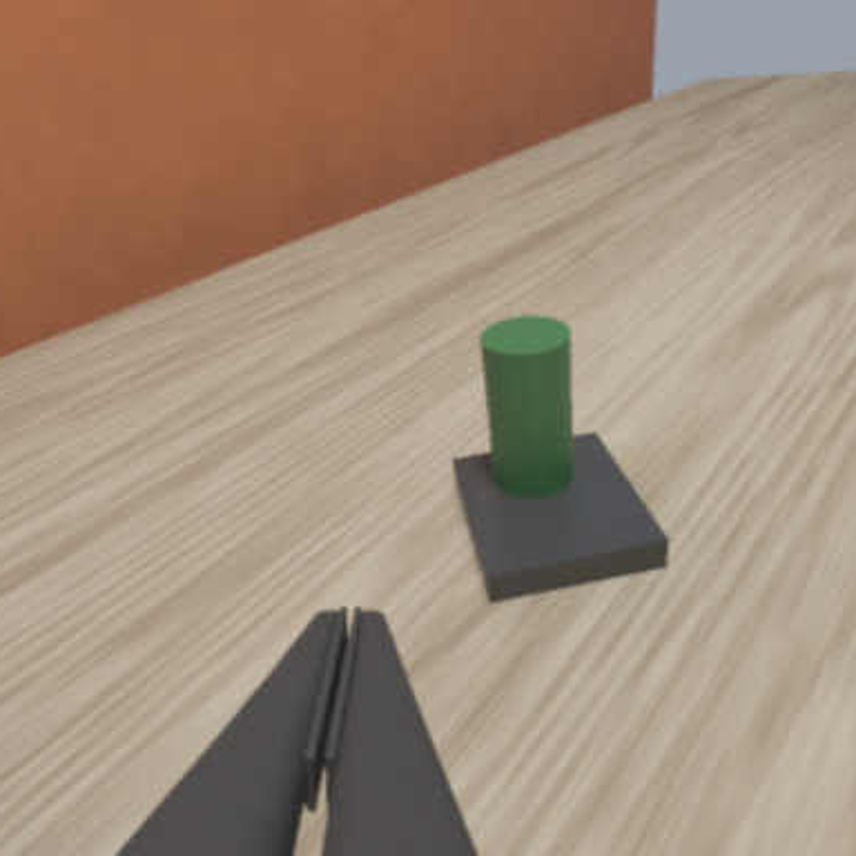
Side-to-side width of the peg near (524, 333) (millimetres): 30
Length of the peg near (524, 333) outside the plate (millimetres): 57
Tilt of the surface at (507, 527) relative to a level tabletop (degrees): 0
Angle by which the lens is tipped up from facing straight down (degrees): 58
